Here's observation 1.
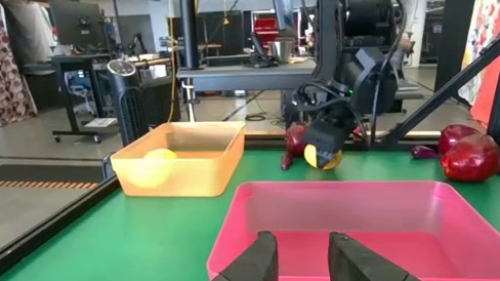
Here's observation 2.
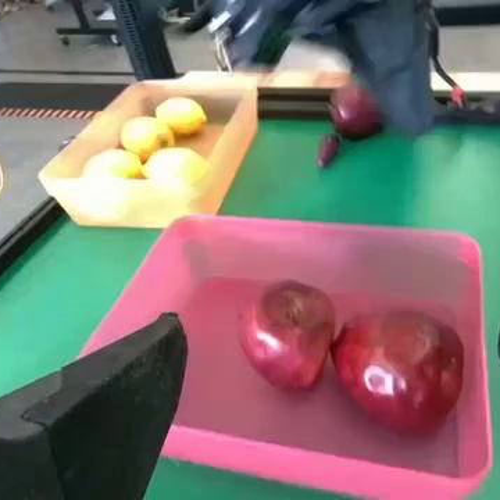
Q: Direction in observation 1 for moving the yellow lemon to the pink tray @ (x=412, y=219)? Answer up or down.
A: Down.
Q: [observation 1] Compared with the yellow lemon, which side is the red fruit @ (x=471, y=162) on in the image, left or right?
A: Right.
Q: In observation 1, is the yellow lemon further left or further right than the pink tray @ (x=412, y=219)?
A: Left.
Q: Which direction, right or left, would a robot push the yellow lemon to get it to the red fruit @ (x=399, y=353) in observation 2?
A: Right.
